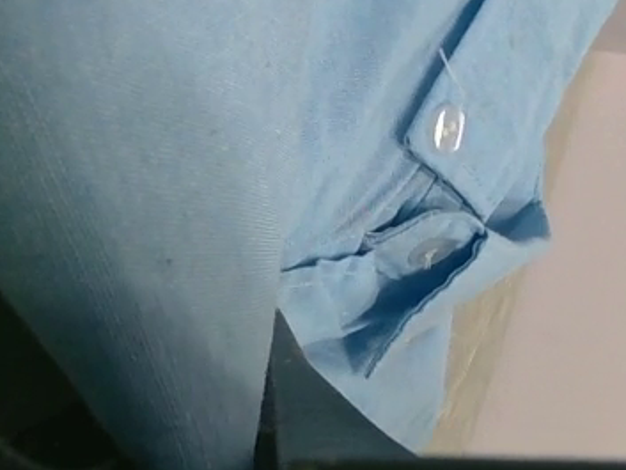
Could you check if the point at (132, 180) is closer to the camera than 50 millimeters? nope
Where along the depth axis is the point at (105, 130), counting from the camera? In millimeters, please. 76 millimeters
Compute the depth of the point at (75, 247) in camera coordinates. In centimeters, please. 7.6 centimeters
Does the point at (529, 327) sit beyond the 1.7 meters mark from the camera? nope
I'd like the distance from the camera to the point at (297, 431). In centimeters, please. 8.1 centimeters
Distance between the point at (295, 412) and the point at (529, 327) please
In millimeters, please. 684 millimeters
